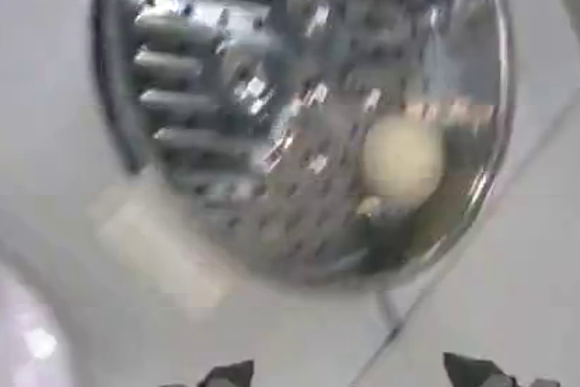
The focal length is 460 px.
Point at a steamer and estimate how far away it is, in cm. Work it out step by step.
Pixel: (299, 121)
Edge pixels: (114, 140), (507, 140)
Span in pixels = 507 - 114 = 393 px
True span ≈ 28.0 cm
Distance = focal length · true span / span in pixels = 460 · 28.0 / 393 = 32.8 cm
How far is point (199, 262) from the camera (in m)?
0.265
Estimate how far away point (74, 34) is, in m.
0.391
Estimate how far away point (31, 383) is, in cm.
38.4
